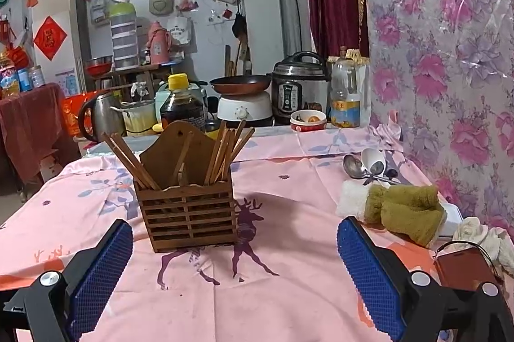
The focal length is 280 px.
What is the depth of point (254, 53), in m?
2.373
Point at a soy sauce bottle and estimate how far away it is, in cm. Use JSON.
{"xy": [181, 104], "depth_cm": 43.9}
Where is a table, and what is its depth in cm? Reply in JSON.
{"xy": [190, 329], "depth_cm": 27.7}
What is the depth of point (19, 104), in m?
1.455
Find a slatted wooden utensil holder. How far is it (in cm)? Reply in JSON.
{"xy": [188, 214], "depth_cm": 40.6}
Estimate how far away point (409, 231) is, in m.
0.343
